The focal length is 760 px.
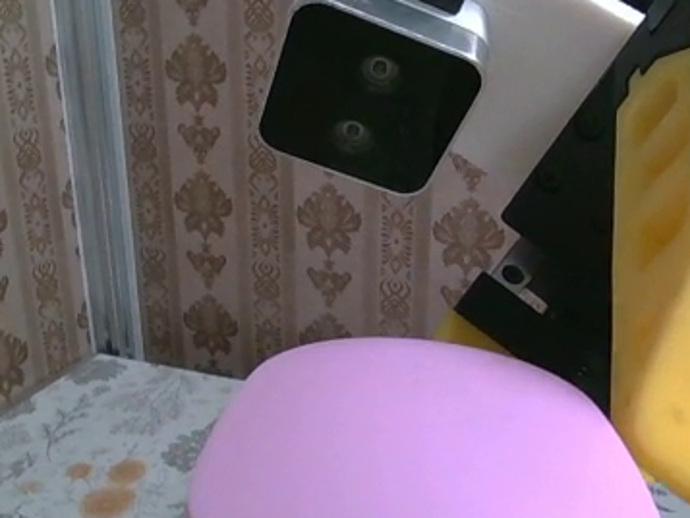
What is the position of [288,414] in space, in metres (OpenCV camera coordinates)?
(-0.005, 0.014, 0.067)

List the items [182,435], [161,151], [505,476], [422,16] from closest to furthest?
[505,476], [422,16], [182,435], [161,151]

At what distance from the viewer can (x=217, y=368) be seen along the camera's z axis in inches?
33.91

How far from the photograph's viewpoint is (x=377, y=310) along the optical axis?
0.76 m

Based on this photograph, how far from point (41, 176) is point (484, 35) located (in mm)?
700

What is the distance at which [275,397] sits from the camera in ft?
0.23

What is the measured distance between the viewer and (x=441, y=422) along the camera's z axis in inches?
2.59

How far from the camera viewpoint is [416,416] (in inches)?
2.63

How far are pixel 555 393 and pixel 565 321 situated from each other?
103 mm

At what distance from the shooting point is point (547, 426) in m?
0.07

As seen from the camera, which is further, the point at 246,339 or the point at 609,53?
the point at 246,339

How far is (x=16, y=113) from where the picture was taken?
2.397 feet

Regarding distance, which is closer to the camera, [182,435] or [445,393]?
[445,393]

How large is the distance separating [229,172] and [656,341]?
722 mm

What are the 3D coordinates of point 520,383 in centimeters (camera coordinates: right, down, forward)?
(1.8, 1.2, 7.4)

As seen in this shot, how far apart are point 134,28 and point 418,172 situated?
67.5 cm

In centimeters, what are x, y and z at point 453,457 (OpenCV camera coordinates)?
(0.9, 1.6, 6.1)

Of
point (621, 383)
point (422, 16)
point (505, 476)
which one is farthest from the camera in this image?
point (422, 16)

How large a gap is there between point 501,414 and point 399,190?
4.42 inches

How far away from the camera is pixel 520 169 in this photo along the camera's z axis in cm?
16.8

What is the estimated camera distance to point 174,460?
63.0 centimetres

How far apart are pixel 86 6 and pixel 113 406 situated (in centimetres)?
38.9

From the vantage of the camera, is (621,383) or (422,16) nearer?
(621,383)
